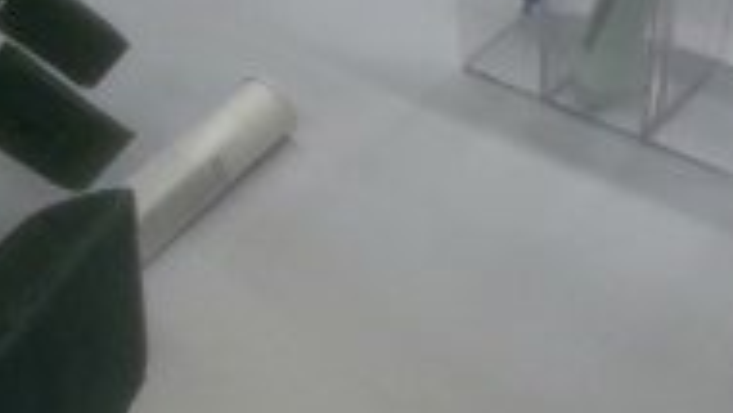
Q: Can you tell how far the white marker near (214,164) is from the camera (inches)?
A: 11.5 in
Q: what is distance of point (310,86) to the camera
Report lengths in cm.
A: 34.5 cm
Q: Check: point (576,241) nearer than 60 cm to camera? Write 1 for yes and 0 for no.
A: 1
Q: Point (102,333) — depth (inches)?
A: 3.3 in
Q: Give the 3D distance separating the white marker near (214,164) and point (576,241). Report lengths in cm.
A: 12.5 cm
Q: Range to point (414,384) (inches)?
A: 9.3 in
